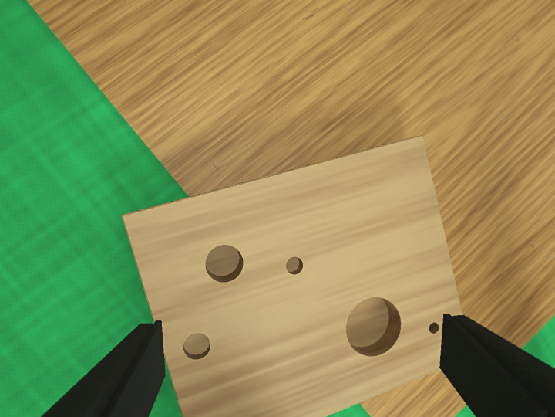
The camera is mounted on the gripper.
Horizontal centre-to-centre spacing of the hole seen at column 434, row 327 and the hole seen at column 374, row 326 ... 3.0 centimeters
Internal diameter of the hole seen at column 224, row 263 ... 1.5 centimeters
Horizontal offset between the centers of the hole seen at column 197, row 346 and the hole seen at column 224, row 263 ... 3.5 centimeters
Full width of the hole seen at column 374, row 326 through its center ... 2.6 centimeters
